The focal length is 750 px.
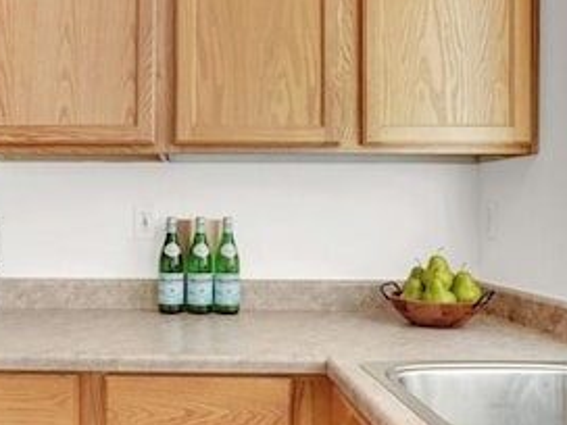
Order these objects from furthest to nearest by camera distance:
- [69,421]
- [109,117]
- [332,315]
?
[332,315], [109,117], [69,421]

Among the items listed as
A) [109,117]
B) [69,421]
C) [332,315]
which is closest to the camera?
[69,421]

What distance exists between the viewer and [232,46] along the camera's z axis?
6.47 ft

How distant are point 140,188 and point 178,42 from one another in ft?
1.78

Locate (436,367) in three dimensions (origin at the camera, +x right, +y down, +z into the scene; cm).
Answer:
(30, 32, 160)

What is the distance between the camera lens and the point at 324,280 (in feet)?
7.81

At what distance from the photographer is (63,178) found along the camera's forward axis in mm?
2279

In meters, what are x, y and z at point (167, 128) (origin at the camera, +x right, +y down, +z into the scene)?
(-0.31, -0.22, 1.97)

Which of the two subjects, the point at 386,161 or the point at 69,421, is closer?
the point at 69,421

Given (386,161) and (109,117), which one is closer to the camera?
(109,117)

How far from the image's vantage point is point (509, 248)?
2.25 m

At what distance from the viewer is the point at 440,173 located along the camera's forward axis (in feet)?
8.00

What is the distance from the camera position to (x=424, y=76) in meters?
2.04

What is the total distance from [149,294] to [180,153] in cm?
49

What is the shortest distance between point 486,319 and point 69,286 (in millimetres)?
1223

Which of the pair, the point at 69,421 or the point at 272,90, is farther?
the point at 272,90

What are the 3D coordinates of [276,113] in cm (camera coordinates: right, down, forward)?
(-2, -26, 200)

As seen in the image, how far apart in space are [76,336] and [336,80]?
94 cm

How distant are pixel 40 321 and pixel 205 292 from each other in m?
0.48

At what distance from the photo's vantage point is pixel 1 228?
7.37 feet

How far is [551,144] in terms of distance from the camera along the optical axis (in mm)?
2026

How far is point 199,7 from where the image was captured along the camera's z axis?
77.2 inches

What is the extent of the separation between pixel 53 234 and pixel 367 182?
995 mm
